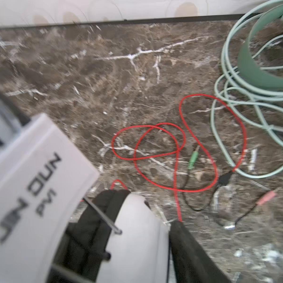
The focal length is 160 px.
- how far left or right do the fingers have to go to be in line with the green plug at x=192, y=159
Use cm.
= right: 13.2
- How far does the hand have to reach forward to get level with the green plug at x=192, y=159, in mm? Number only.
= 193
